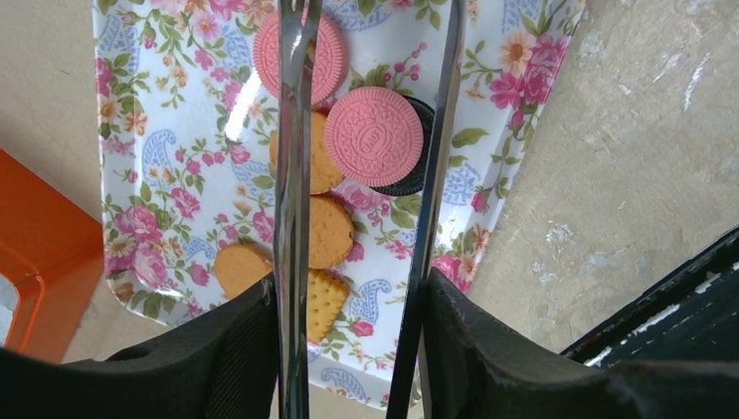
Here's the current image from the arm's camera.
**From where this photo was taken, how far away is the floral tray at pixel x=165, y=90? Reply in plain English.**
From where the picture was taken, the floral tray at pixel x=165, y=90 is about 228 millimetres away.

**How long would a straight line from the spot at x=500, y=170 to the floral tray at pixel x=165, y=90 be? Reply in plain English.**
Measured in 3D, the distance from the spot at x=500, y=170 to the floral tray at pixel x=165, y=90 is 177 millimetres.

**Does the spot at x=100, y=305 or the spot at x=500, y=170 sit farther from the camera? Reply in plain English.**
In this photo, of the spot at x=100, y=305 and the spot at x=500, y=170, the more distant one is the spot at x=100, y=305.

**Any idea how far the spot at x=27, y=97 is from the spot at x=694, y=117? Reply in plain English.**
Taking depth into account, the spot at x=27, y=97 and the spot at x=694, y=117 are 351 millimetres apart.

